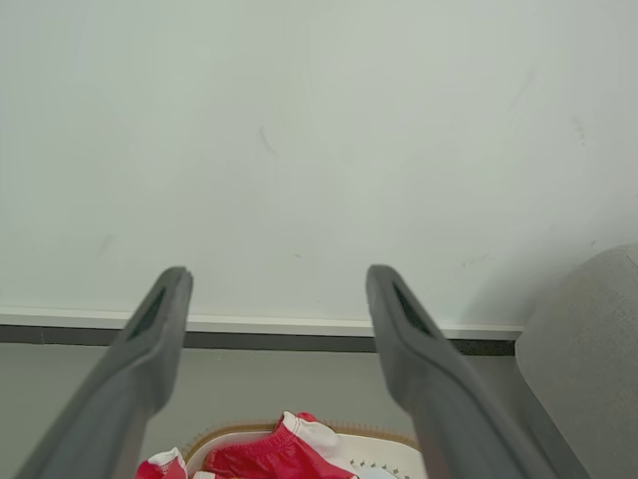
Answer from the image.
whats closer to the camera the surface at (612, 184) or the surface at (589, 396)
The surface at (589, 396).
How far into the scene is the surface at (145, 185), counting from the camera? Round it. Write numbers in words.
Fifty-six centimetres.
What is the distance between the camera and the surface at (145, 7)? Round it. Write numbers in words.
Forty-six centimetres.
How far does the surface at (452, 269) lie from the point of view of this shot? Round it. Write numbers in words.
Seventy-four centimetres.
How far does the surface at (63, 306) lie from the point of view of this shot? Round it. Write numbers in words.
Sixty-four centimetres.
